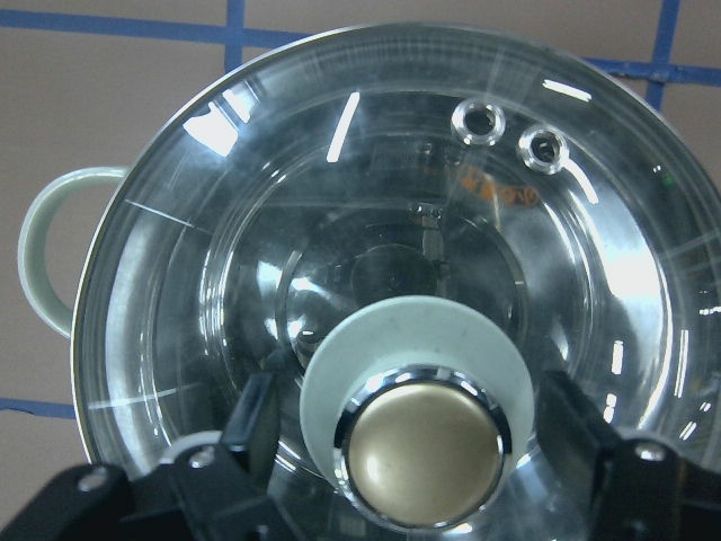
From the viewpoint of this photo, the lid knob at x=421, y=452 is 13.0 centimetres away.
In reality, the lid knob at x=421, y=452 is 3.8 centimetres wide.
